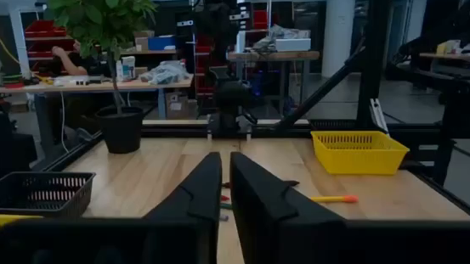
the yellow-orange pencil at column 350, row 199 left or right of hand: right
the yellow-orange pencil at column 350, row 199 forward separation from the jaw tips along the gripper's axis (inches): 11.1
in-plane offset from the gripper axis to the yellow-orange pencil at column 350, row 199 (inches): right 9.0 and down 8.7
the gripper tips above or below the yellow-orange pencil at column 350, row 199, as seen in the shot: above
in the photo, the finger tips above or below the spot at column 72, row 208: above
